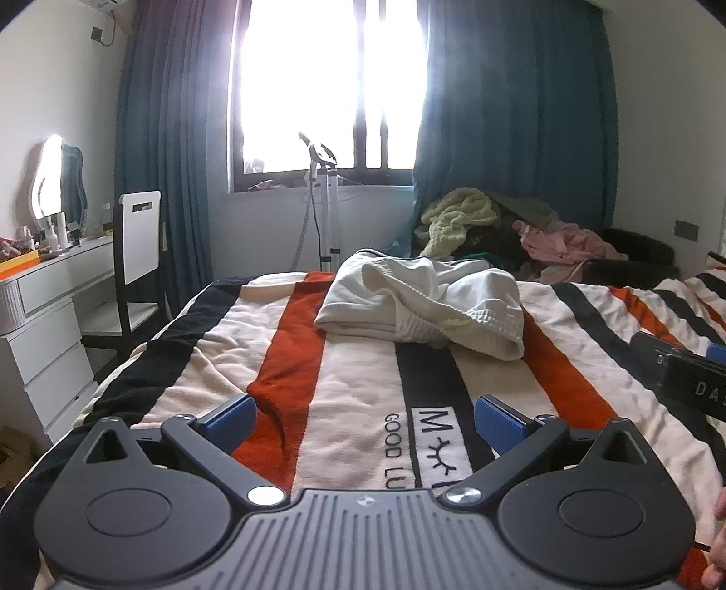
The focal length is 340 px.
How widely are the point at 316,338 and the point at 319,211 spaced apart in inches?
55.91

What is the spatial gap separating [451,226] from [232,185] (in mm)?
1296

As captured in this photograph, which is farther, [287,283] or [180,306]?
[180,306]

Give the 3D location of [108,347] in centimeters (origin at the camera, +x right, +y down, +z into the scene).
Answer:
(-110.1, 13.6, 114.5)

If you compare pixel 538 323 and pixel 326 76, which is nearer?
pixel 538 323

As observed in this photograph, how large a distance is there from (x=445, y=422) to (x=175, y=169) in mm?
1989

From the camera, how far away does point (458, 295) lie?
577 mm

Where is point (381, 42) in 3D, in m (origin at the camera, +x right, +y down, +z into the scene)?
(0.097, -1.726, 1.631)

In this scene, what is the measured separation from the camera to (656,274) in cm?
115.9

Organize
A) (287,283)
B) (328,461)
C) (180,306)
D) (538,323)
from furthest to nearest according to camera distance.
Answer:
1. (180,306)
2. (287,283)
3. (538,323)
4. (328,461)

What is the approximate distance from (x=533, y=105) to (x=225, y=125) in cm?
185.7

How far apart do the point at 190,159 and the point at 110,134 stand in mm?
664

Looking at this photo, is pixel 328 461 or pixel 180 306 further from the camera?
pixel 180 306

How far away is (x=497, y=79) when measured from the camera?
60.25 inches

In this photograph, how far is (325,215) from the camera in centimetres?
178.5

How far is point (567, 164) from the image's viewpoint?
67.64 inches

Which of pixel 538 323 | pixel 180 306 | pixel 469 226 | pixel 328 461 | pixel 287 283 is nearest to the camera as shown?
pixel 328 461

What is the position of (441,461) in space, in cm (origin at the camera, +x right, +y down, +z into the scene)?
(7.5, 14.5, 31.2)

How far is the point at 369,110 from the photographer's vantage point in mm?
1809

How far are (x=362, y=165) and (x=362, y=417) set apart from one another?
1862mm

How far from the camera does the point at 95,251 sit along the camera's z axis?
1.07 metres

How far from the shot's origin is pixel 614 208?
5.876ft

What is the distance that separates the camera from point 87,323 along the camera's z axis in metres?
1.20
